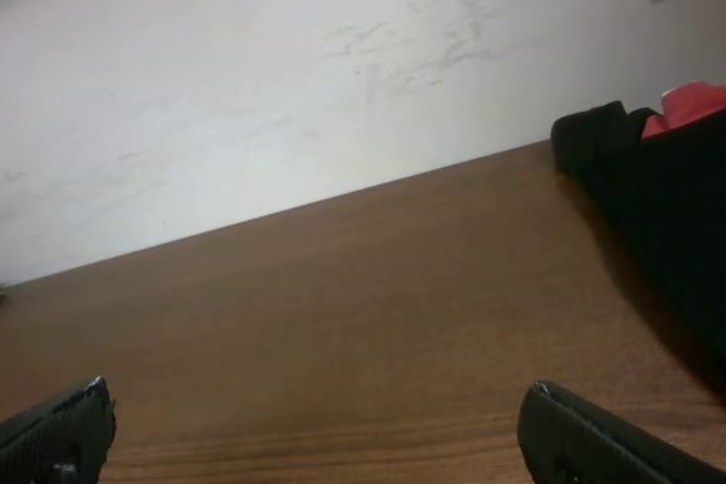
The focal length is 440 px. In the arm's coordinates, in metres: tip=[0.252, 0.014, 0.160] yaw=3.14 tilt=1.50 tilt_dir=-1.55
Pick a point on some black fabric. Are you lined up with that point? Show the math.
Black fabric: at (664, 182)
Spot straight below the gripper: below the image
Gap right in the image ≈ 0.269 m
Gap up in the image ≈ 0.291 m
Image right, in the arm's axes = (cos(yaw), sin(yaw)) = (cos(3.14), sin(3.14)) = (-1.000, 0.002)
Image up, in the arm's axes = (-sin(yaw), cos(yaw)) = (-0.002, -1.000)
Move = gap right · image right + gap up · image up = 0.269 · (-1.000, 0.002) + 0.291 · (-0.002, -1.000) = (-0.270, -0.290) m
Goal = tip + move = (0.252, 0.014) + (-0.270, -0.290) = (-0.018, -0.276) m
Distance to move = √((-0.270)² + (-0.290)²) = 0.396 m
Lined up (within 0.02 m)? 0.396 ≥ 0.02, so no
